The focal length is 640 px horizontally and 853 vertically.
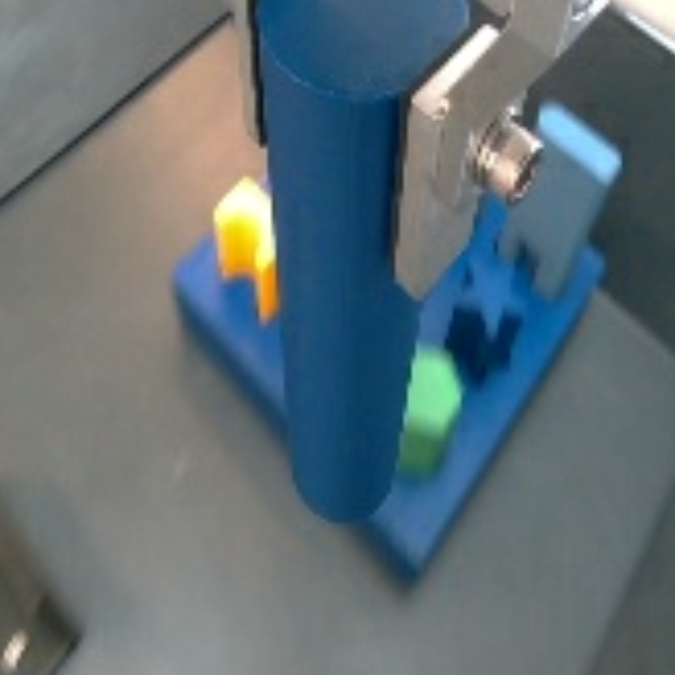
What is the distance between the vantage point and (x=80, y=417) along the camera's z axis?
0.47 m

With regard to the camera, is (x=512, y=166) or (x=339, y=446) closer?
(x=512, y=166)

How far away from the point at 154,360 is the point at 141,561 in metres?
0.12

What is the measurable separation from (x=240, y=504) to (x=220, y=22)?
378 millimetres

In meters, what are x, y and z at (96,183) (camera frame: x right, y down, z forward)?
(-0.210, -0.101, 0.549)

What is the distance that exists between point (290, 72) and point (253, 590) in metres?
0.36

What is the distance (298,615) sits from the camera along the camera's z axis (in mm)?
422

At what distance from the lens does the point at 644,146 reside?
0.46 metres

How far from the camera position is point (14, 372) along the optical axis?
477 millimetres

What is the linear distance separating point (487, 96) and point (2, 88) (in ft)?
1.77

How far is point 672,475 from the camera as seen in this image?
1.544ft

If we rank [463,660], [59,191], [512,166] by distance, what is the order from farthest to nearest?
1. [59,191]
2. [463,660]
3. [512,166]

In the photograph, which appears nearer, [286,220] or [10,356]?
[286,220]

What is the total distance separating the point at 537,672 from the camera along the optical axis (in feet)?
1.36

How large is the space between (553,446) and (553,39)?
41.0 cm

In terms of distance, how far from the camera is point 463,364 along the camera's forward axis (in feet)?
1.44

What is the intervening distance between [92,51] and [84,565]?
0.34 meters

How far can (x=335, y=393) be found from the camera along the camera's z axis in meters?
0.18

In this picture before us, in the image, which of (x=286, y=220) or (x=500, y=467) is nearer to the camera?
(x=286, y=220)

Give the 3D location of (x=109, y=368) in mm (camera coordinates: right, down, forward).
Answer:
(-173, 17, 482)

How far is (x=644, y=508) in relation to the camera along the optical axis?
460 mm

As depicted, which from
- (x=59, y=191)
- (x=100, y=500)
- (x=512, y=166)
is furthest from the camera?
(x=59, y=191)

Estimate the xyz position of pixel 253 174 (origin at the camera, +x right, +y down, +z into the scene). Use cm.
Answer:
(-7.4, -10.8, 56.0)
